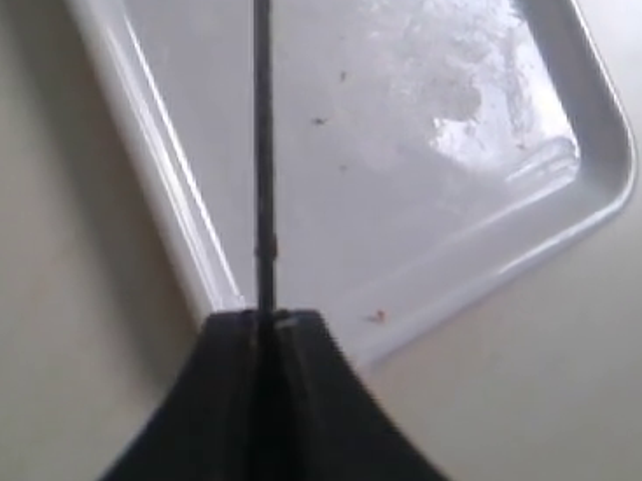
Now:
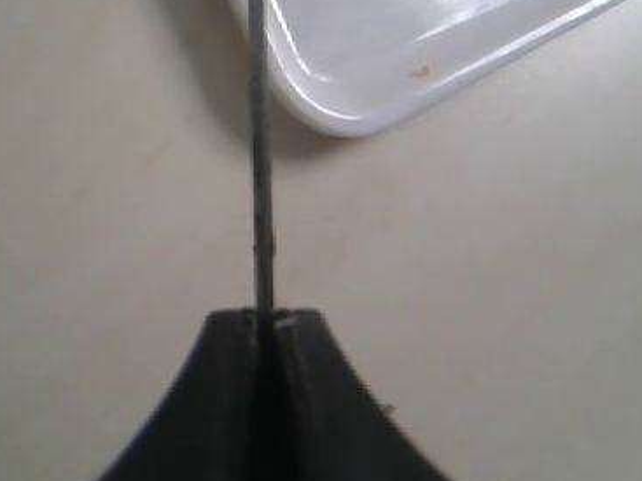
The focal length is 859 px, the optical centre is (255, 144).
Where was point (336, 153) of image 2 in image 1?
hidden
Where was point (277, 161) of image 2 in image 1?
hidden
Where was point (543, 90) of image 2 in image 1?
[516, 324]
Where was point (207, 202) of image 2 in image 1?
hidden
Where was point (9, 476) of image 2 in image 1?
out of view
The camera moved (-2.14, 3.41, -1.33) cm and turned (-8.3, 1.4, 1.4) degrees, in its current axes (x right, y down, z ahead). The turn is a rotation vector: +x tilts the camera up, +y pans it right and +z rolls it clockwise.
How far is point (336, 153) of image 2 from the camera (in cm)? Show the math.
Match in image 1: hidden, so can't triangulate
Depth: about 25.0 cm
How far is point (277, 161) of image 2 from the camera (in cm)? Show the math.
Match in image 1: hidden, so can't triangulate
Depth: about 23.9 cm
